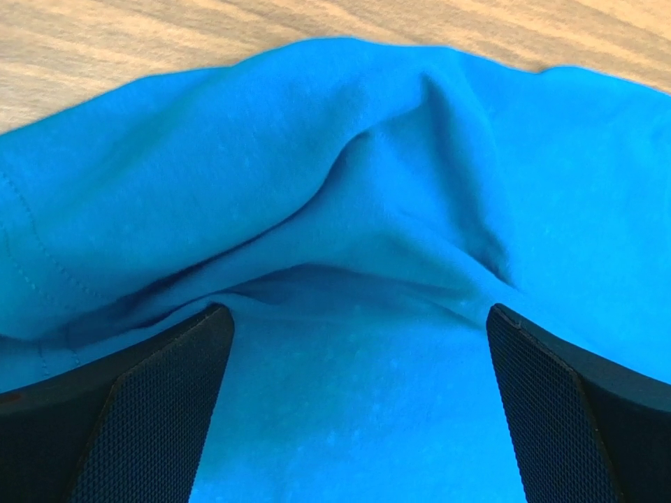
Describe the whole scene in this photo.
A piece of bright blue fabric lies folded and wrinkled on a light brown wood-grain surface, with lines of stitching visible at the left. Two dark, textured gripper fingers reach in from the lower left and lower right corners.
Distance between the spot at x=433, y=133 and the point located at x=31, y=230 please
127 millimetres.
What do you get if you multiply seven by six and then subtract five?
Thirty-seven.
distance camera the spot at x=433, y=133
162 millimetres.
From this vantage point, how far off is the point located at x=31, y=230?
129 millimetres.
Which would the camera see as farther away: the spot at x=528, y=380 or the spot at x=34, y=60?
The spot at x=34, y=60.
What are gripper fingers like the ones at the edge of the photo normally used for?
They are used to grasp and hold things.
